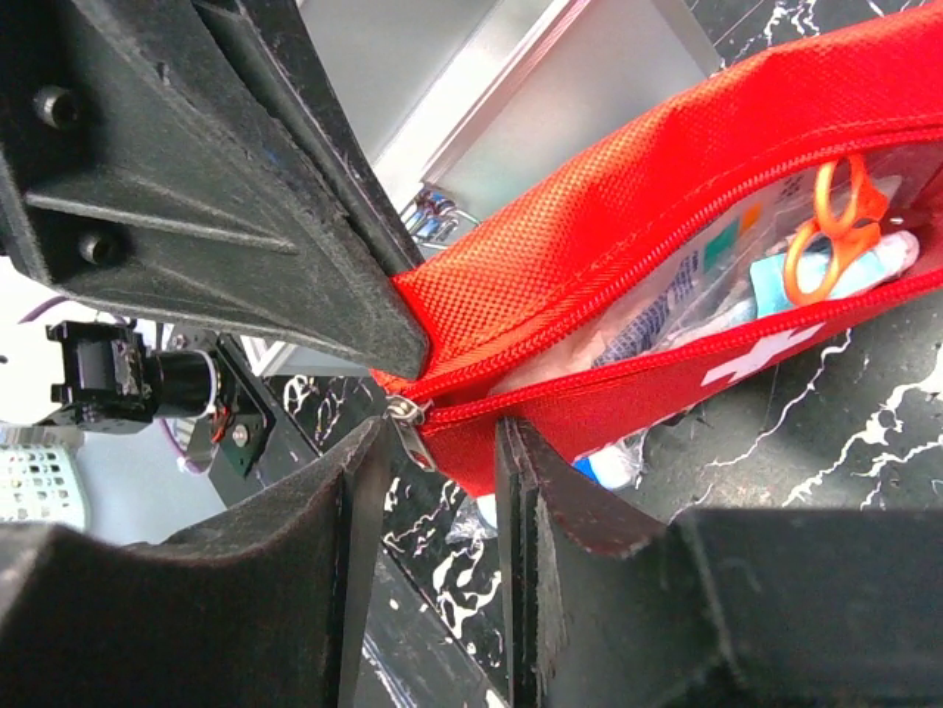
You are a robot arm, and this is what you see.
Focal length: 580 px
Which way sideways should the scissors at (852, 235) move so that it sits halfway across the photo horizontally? Left.
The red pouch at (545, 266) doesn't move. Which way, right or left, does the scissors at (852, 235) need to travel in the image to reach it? Left.
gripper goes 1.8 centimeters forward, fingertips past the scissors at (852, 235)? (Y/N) N.
